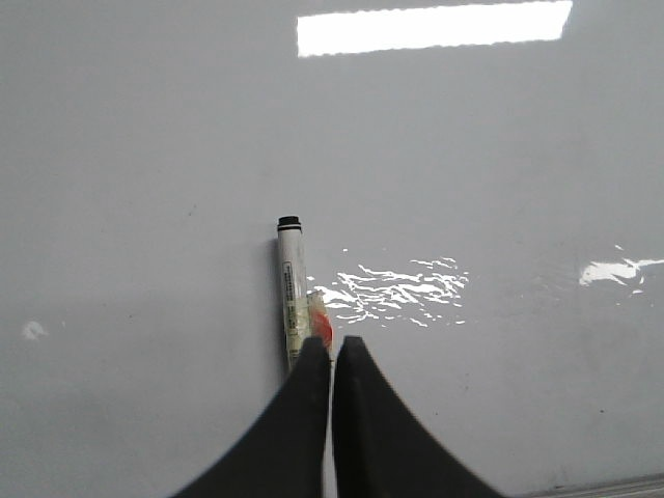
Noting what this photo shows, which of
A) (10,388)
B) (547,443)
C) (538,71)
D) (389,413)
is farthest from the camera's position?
(538,71)

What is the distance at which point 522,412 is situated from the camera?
338 millimetres

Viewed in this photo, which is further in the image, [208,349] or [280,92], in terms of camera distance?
[280,92]

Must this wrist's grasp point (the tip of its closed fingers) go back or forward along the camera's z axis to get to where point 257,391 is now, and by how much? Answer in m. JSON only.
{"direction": "forward", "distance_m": 0.202}

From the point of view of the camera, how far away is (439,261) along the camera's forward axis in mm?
343

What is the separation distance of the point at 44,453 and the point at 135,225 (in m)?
0.14

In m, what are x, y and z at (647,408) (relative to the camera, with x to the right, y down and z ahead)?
(0.213, 0.122, 0.350)

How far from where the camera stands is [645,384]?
35.1 cm

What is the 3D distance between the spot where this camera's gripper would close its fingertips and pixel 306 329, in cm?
19.5

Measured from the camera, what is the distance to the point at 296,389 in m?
0.09

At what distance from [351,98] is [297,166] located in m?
0.06

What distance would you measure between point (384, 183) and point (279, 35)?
0.12 m

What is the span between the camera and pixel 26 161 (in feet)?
1.05

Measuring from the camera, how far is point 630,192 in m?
0.37

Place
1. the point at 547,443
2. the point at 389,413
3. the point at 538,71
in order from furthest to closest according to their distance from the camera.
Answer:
the point at 538,71, the point at 547,443, the point at 389,413

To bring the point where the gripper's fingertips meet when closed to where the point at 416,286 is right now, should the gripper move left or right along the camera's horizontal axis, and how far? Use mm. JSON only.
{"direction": "right", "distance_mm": 56}

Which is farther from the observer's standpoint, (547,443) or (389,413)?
(547,443)

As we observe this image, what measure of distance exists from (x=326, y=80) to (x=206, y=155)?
0.10 meters

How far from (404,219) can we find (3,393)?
0.26 m

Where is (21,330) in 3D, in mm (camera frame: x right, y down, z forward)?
(-185, 61, 306)

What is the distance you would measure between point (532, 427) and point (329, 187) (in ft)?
0.68

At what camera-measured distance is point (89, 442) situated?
0.992ft

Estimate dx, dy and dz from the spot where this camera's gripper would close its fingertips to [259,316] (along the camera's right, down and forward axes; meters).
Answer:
(-0.046, 0.023, 0.208)

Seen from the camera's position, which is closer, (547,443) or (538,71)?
(547,443)

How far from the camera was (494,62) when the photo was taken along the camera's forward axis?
0.37 m

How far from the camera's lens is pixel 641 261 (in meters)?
0.36

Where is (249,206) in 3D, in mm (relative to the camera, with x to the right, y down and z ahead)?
(-54, -14, 334)
